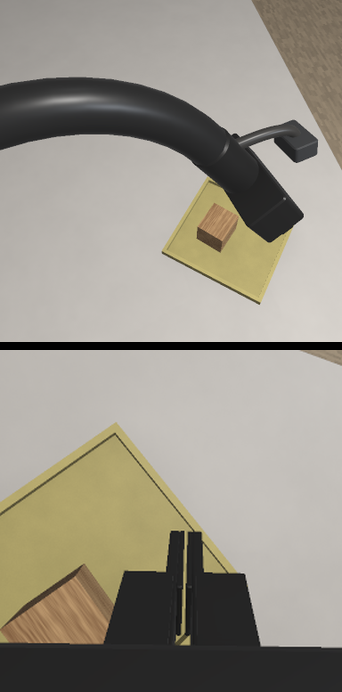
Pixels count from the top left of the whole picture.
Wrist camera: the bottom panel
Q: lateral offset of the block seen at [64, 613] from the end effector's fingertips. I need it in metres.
Left 0.073 m
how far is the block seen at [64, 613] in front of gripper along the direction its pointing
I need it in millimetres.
35 mm
